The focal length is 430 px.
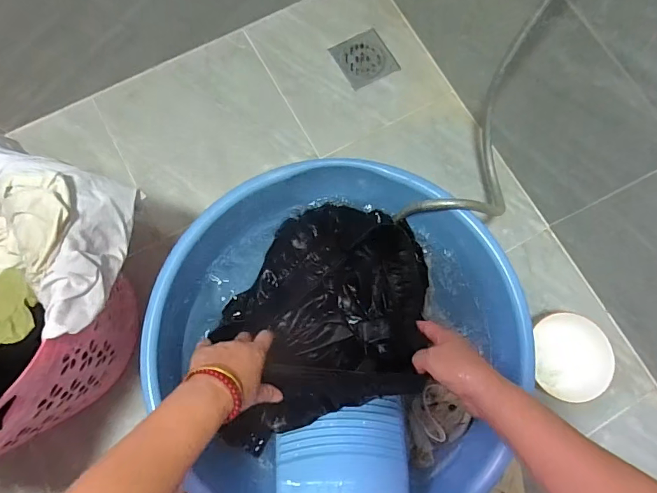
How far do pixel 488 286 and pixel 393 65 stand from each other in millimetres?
477

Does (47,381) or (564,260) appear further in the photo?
(564,260)

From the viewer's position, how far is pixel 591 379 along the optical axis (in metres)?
0.638

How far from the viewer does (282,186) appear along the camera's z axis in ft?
2.100

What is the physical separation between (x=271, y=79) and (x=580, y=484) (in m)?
0.762

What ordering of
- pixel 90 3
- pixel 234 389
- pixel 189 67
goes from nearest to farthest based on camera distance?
pixel 234 389 < pixel 90 3 < pixel 189 67

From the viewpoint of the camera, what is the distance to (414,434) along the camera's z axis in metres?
0.602

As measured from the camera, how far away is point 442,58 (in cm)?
80.9

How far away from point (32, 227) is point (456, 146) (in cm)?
66.4

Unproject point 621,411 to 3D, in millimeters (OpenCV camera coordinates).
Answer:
(467, 263, 687)

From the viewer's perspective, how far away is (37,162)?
1.489ft

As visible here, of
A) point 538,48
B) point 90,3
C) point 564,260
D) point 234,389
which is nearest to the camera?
point 234,389

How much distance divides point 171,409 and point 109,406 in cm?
43.9

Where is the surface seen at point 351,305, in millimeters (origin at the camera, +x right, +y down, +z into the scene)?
(32, 81, 590)

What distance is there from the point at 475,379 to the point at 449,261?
28.3 cm

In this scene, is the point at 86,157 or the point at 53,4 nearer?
the point at 53,4

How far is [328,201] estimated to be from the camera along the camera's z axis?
0.672m

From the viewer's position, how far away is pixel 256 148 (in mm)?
789

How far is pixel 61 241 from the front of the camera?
423mm

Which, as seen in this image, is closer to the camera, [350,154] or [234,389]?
[234,389]

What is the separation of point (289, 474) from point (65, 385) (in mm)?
273

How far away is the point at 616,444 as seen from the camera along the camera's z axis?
2.213 ft

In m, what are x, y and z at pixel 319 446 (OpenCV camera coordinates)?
(-0.011, 0.244, 0.524)
